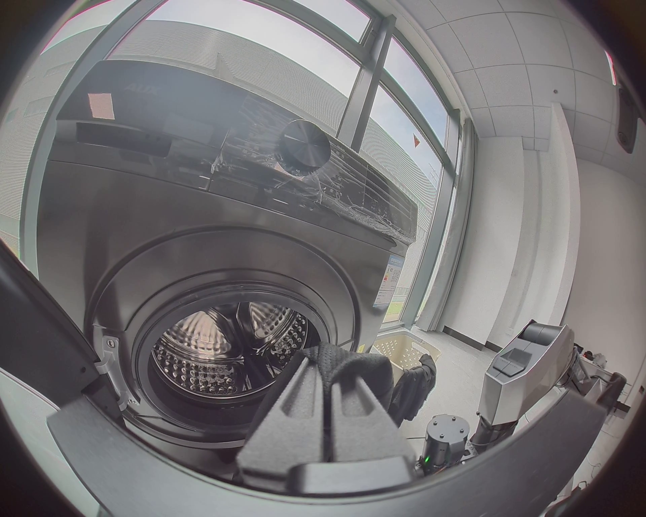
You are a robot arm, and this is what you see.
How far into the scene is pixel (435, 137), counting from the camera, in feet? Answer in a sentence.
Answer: The distance between the camera and pixel (435, 137) comes out to 5 feet.
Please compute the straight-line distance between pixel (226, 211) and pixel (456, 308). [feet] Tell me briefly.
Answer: As the crow flies, pixel (226, 211) to pixel (456, 308) is 8 feet.
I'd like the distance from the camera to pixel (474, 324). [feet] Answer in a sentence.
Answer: The estimated depth of pixel (474, 324) from the camera is 5 feet.
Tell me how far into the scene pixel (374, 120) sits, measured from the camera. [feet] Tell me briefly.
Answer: Pixel (374, 120) has a depth from the camera of 3 feet.
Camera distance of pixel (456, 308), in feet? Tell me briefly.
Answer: The depth of pixel (456, 308) is 6 feet.
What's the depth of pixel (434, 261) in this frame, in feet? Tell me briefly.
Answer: Pixel (434, 261) is at a depth of 6 feet.
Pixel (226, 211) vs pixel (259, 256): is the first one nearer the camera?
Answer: yes
